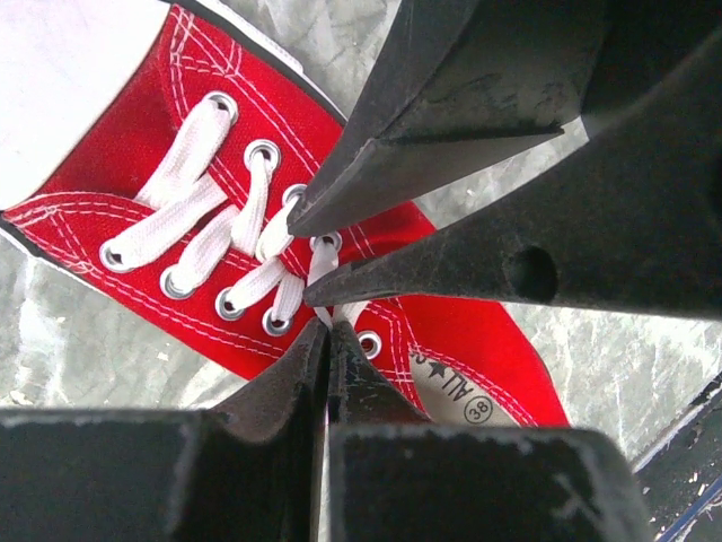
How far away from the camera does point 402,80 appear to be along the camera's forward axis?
0.083 m

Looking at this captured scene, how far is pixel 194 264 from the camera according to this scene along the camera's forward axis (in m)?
0.129

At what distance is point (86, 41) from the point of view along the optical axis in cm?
11.1

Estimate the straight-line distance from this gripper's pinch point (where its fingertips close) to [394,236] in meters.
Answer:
0.035

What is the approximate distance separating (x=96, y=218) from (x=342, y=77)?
0.098 meters

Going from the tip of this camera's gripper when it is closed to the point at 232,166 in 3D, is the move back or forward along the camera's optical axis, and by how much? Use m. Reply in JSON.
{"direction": "back", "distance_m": 0.020}

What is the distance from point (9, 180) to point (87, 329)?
6.9 cm

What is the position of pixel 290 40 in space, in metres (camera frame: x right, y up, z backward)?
(-0.024, 0.079, -0.165)

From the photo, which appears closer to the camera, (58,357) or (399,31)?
(399,31)

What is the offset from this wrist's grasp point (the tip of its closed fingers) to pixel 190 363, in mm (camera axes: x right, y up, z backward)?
(-55, -16, -32)

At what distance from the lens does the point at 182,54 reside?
0.120 meters

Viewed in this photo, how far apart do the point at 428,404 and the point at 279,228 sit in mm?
78

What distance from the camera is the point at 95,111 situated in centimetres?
11.4

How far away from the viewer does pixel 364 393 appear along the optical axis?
0.090 m

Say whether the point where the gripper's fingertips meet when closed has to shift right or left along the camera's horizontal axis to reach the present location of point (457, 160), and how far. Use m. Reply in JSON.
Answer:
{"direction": "right", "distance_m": 0.031}

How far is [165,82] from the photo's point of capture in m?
0.118

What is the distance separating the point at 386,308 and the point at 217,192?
0.062m

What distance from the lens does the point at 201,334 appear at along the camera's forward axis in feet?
0.445

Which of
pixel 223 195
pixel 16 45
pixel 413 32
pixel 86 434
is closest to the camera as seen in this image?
pixel 86 434

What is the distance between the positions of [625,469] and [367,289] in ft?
0.248

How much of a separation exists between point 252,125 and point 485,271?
0.082 meters

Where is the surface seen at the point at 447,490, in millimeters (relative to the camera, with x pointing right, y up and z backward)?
(6, -14, -31)

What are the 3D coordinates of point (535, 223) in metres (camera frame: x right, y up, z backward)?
(0.022, 0.006, -0.063)

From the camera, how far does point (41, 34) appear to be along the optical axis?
0.107 meters

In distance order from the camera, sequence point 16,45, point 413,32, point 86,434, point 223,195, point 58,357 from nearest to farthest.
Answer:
point 86,434 < point 413,32 < point 16,45 < point 223,195 < point 58,357

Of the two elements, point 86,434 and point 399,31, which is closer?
point 86,434

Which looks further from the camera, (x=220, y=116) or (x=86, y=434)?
(x=220, y=116)
